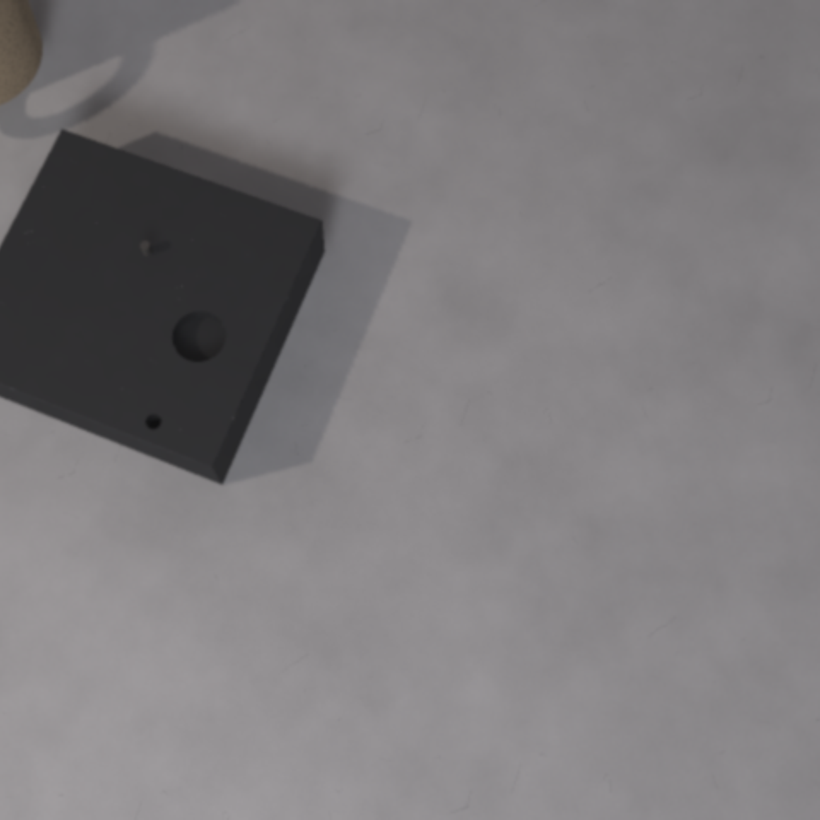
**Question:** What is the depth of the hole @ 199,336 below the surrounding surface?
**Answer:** approx. 0.8 cm

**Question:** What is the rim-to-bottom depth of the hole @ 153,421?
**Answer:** approx. 0.8 cm

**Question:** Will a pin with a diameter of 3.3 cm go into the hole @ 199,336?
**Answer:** no

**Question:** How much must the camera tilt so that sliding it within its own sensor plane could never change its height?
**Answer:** approx. 16°

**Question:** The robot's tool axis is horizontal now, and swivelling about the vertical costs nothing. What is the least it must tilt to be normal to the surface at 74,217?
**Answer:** approx. 90°

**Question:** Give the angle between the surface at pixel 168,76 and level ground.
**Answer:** approx. 0°

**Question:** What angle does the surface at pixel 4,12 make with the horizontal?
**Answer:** approx. 87°

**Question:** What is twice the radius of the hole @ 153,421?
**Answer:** approx. 0.7 cm

